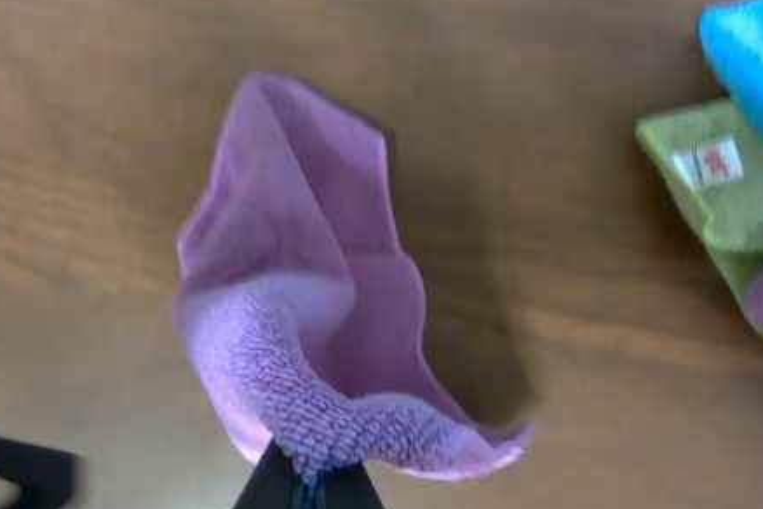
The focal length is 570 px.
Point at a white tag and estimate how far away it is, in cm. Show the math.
Position in the image: (708, 166)
Edge pixels: (680, 174), (739, 157)
Apparent size = √((739 − 680)² + (174 − 157)²) = 61 px
True size ≈ 3.1 cm
Distance from the camera = focal length × true size ÷ apparent size = 570 × 3.1 ÷ 61 = 29.0 cm
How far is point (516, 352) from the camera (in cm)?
30.6
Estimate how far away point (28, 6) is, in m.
0.386
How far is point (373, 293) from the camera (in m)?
0.306
